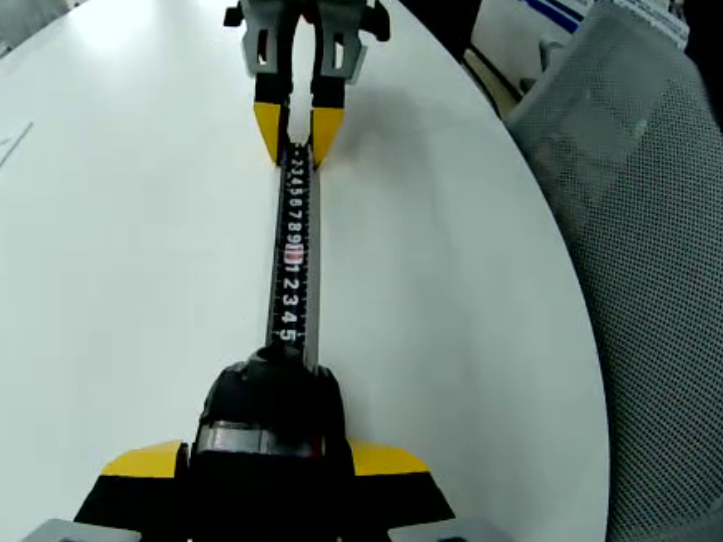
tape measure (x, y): (x=269, y=471)
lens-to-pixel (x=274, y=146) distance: 24.2 cm
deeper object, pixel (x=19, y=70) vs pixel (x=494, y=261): pixel (x=19, y=70)
